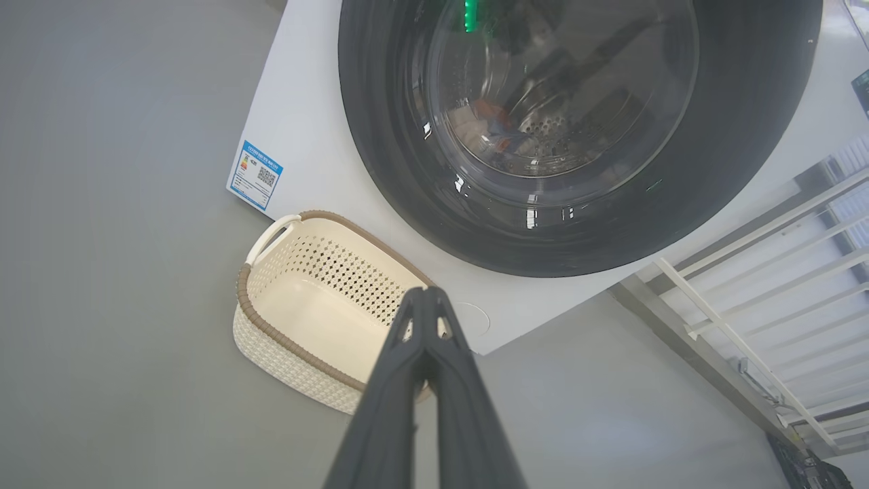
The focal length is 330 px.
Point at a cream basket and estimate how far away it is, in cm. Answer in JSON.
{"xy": [327, 280], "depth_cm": 57.0}
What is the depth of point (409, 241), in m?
0.538
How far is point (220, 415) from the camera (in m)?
0.384
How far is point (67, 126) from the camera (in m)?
0.462
